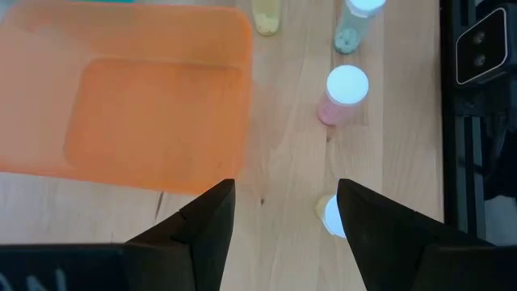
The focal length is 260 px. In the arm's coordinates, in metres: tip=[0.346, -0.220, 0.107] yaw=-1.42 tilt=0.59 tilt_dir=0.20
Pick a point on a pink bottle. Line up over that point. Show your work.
Pink bottle: pixel (346, 92)
Where the gripper would land: (278, 203)
Error right in the picture ≈ 0.042 m
Error up in the picture ≈ 0.066 m
Picture right, in the arm's axes = (cos(yaw), sin(yaw)) = (cos(-1.42), sin(-1.42)) = (0.150, -0.989)
Picture up, in the arm's axes = (-sin(yaw), cos(yaw)) = (0.989, 0.150)
Move = error right × picture right + error up × picture up = 0.042 × (0.150, -0.989) + 0.066 × (0.989, 0.150) = (0.072, -0.032) m
New position = tip + move = (0.346, -0.220) + (0.072, -0.032) = (0.418, -0.252) m
Distance to move = √(0.072² + (-0.032)²) = 0.079 m
Already lined up (within 0.02 m)? 0.079 ≥ 0.02, so no
